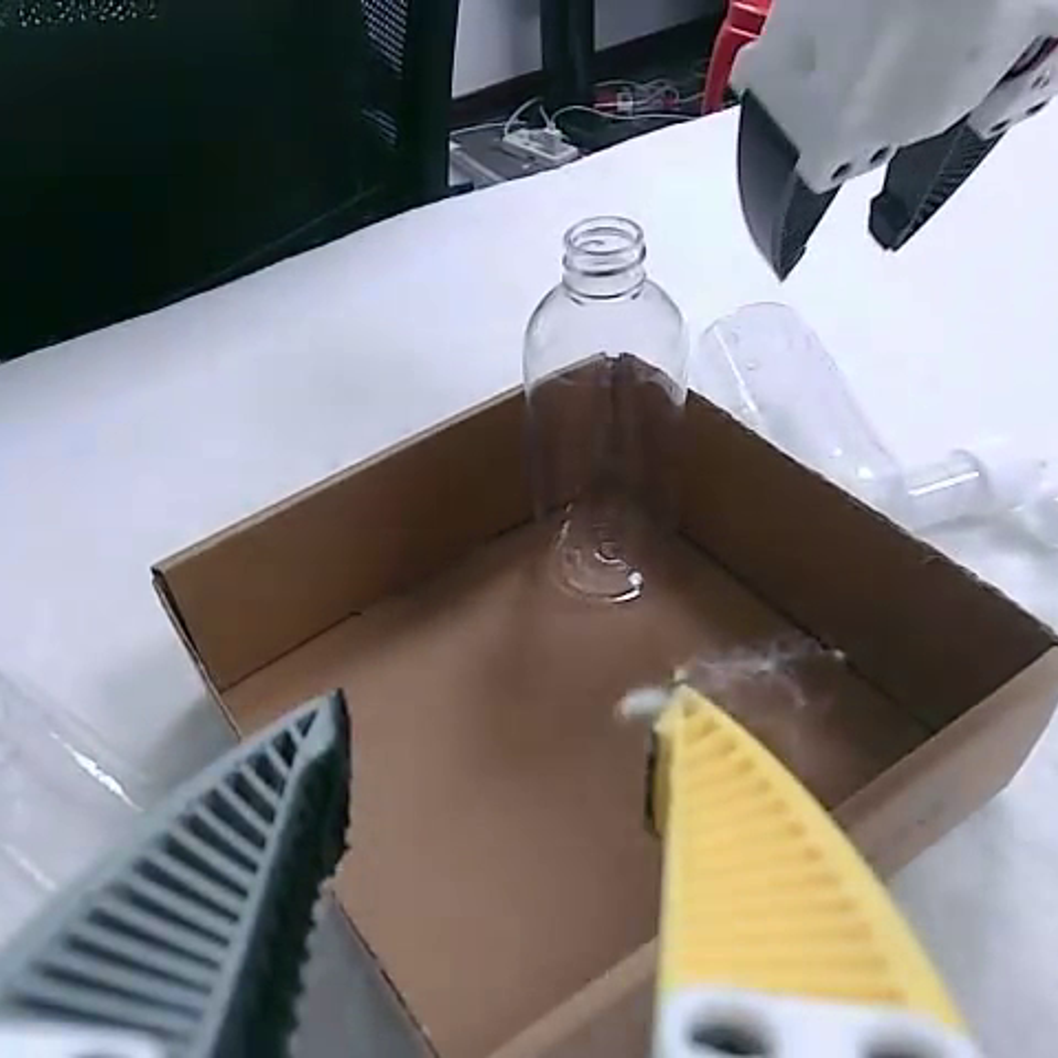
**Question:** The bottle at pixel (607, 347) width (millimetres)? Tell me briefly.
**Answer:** Best guess: 42 millimetres.

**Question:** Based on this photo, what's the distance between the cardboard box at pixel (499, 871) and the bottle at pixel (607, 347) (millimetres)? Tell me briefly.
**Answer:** Around 134 millimetres.

